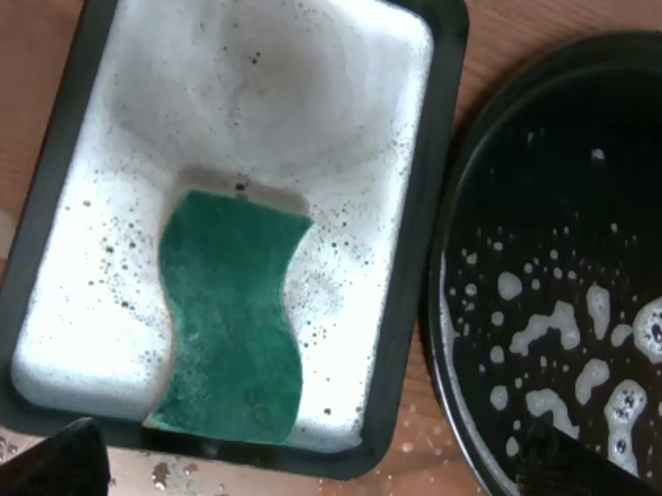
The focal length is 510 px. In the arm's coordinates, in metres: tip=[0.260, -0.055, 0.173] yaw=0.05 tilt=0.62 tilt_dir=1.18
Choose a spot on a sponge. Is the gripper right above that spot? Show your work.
Sponge: pixel (227, 325)
Spot straight below the gripper: (217, 370)
Error right in the image ≈ 0.005 m
Error up in the image ≈ 0.021 m
Image right, in the arm's axes = (cos(yaw), sin(yaw)) = (cos(0.05), sin(0.05)) = (0.999, 0.050)
Image up, in the arm's axes = (-sin(yaw), cos(yaw)) = (-0.050, 0.999)
Move = error right × image right + error up × image up = 0.005 × (0.999, 0.050) + 0.021 × (-0.050, 0.999) = (0.004, 0.021) m
New position = tip + move = (0.260, -0.055) + (0.004, 0.021) = (0.264, -0.034) m
Length of the move = √(0.004² + 0.021²) = 0.021 m
Lined up (within 0.02 m)? 0.021 ≥ 0.02, so no
